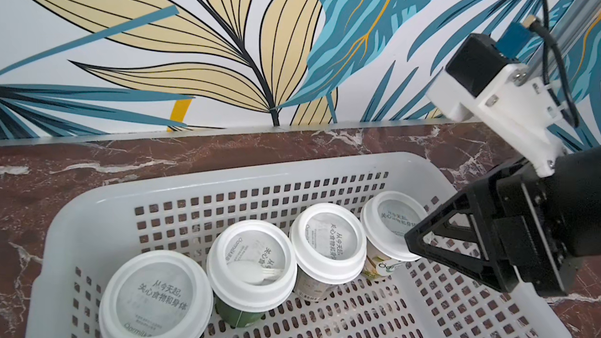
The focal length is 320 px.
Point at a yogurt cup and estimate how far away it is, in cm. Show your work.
Pixel: (156, 305)
Opposite edges: (110, 280), (200, 335)
Size in pixels = √((200 - 110)² + (335 - 280)²) = 105 px
True size ≈ 7.0 cm
Distance = focal length × true size / size in pixels = 320 × 7.0 / 105 = 21.3 cm
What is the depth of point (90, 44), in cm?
35.6
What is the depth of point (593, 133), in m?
0.595
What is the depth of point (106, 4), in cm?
33.6
